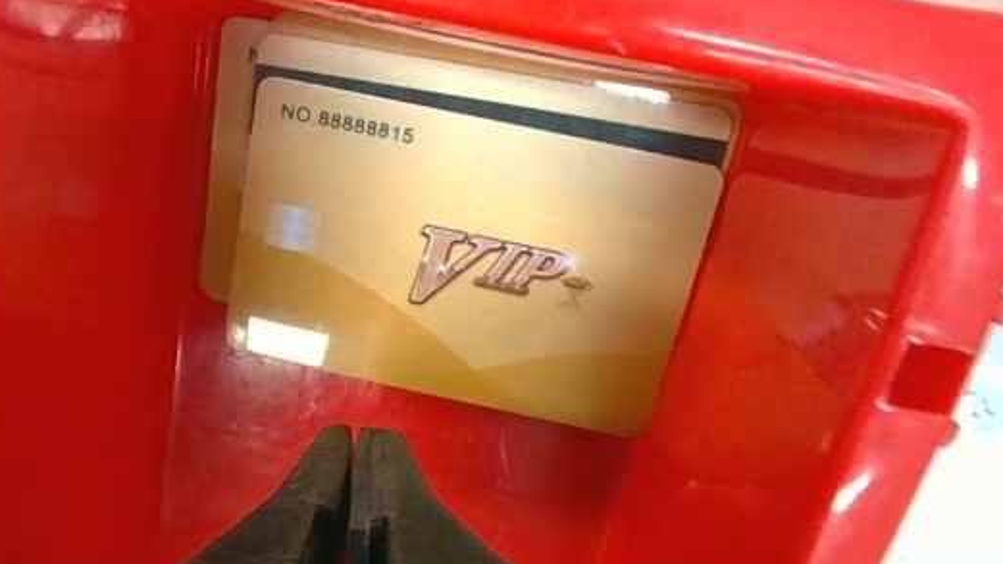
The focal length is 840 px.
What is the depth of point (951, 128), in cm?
7.8
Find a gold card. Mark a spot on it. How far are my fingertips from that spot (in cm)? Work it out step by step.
Where the fingertips would meet: at (358, 443), depth: about 14.9 cm
Gold card: at (478, 201), depth: about 14.8 cm
Ahead = object depth - fingertip depth = 14.8 - 14.9 = -0.1 cm
Right of the fingertips: about 2.1 cm
Down from the fingertips: about -4.3 cm
Distance = sqrt(ahead^2 + right^2 + down^2) = sqrt((-0.1)^2 + 2.1^2 + (-4.3)^2) = 4.8 cm
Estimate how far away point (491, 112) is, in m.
0.143
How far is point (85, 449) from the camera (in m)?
0.141
